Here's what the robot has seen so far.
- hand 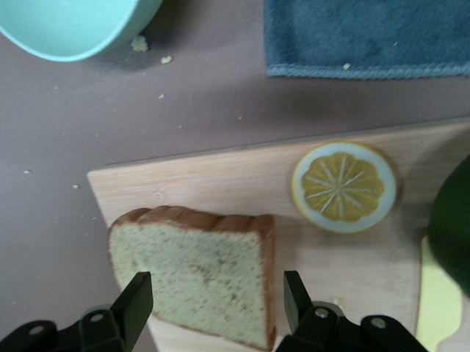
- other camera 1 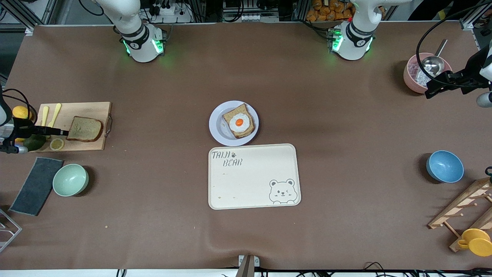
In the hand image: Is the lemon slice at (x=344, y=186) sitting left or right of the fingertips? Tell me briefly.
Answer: To bring the tool in line with the lemon slice at (x=344, y=186), nudge it right.
